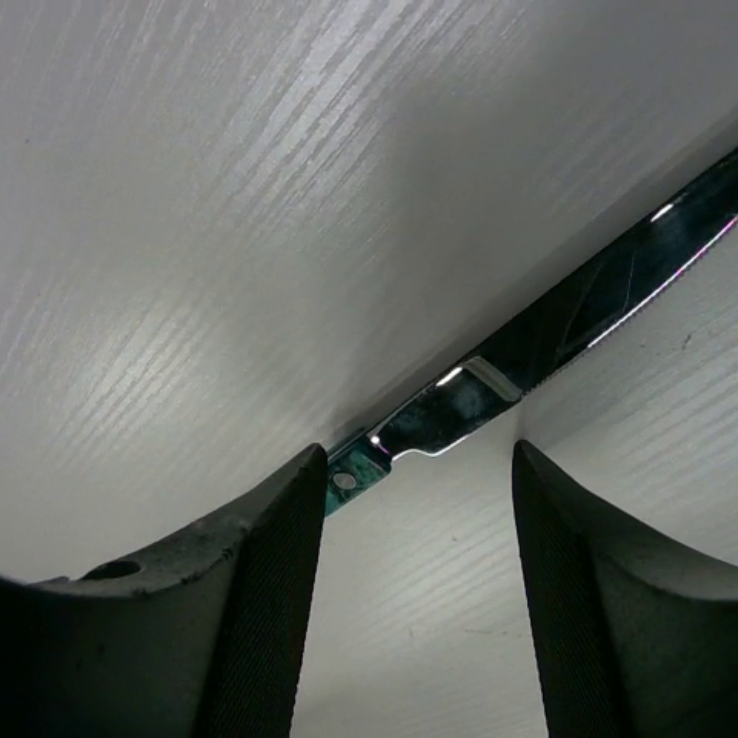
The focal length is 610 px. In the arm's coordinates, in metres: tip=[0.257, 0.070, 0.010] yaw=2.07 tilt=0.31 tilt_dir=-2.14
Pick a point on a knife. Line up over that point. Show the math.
Knife: at (620, 280)
Where the gripper would land: (415, 446)
Gap right in the picture ≈ 0.041 m
Gap up in the picture ≈ 0.047 m
Picture right, in the arm's axes = (cos(yaw), sin(yaw)) = (cos(2.07), sin(2.07)) = (-0.479, 0.878)
Picture up, in the arm's axes = (-sin(yaw), cos(yaw)) = (-0.878, -0.479)
Move = gap right * picture right + gap up * picture up = 0.041 * (-0.479, 0.878) + 0.047 * (-0.878, -0.479) = (-0.061, 0.013) m
New position = tip + move = (0.257, 0.070) + (-0.061, 0.013) = (0.196, 0.083) m
Length of the move = sqrt((-0.061)^2 + 0.013^2) = 0.062 m
Lined up before the move (within 0.02 m)? 0.062 >= 0.02, so no
